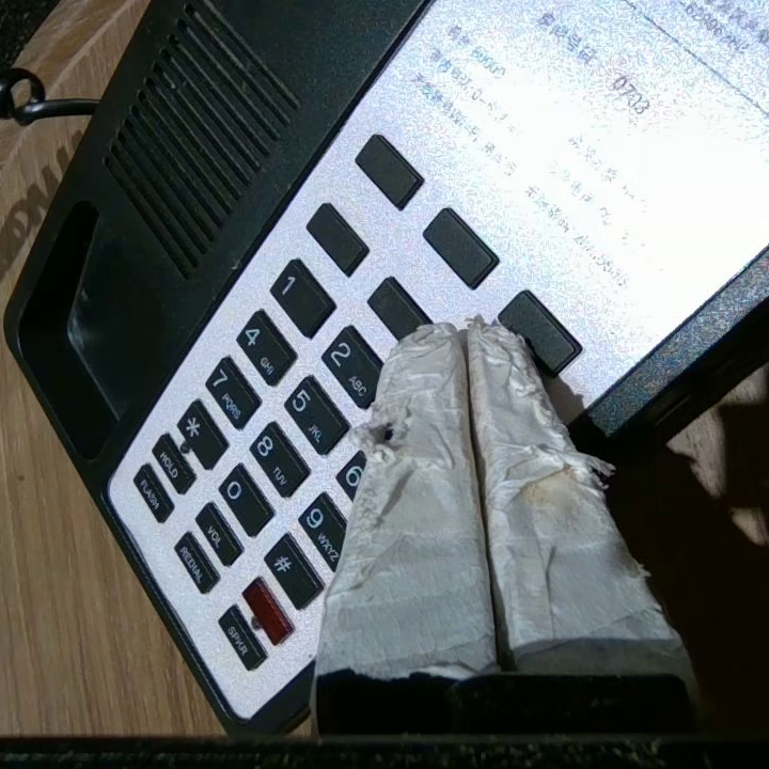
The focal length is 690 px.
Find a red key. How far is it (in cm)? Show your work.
Position in the image: (259, 596)
Edges: (249, 584), (284, 639)
Size in pixels = √((284 − 249)² + (639 − 584)²) = 65 px
True size ≈ 1.6 cm
Distance = focal length × true size ÷ size in pixels = 690 × 1.6 ÷ 65 = 17.0 cm
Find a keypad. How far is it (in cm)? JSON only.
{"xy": [264, 345], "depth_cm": 16.2}
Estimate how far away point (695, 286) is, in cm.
11.4
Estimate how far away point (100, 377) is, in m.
0.21
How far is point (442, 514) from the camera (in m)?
0.08
